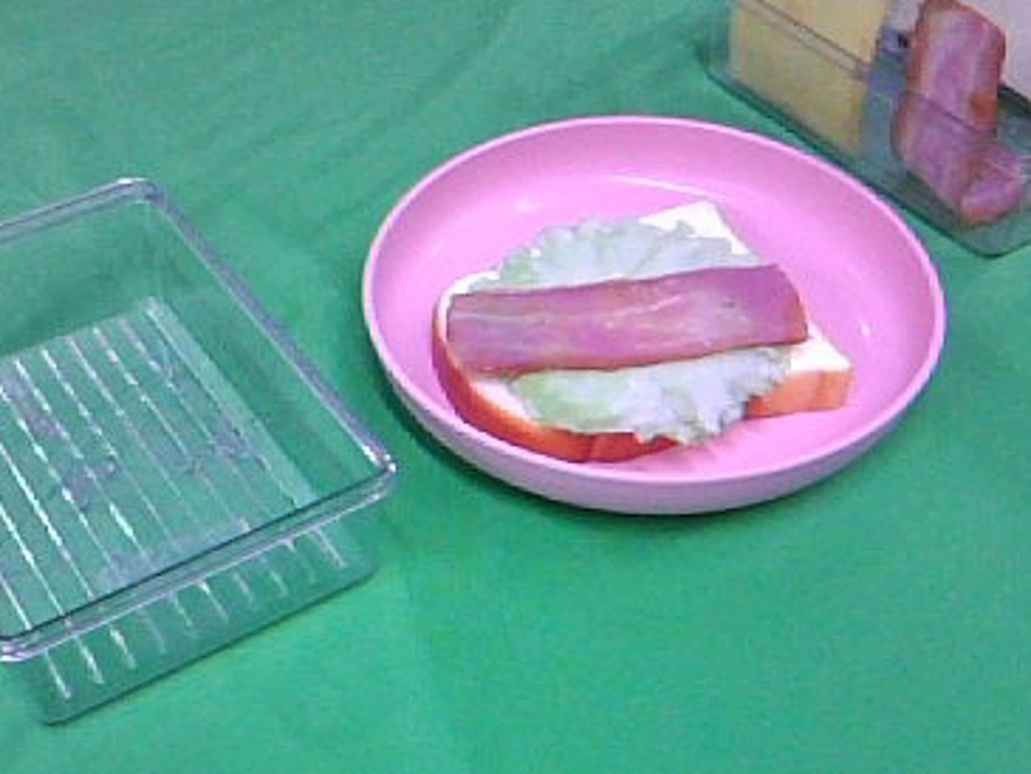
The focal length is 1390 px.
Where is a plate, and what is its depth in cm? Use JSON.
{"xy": [857, 266], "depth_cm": 54.4}
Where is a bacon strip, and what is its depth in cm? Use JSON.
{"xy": [625, 323], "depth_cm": 49.9}
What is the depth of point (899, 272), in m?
0.529
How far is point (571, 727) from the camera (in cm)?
42.8
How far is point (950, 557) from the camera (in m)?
0.469
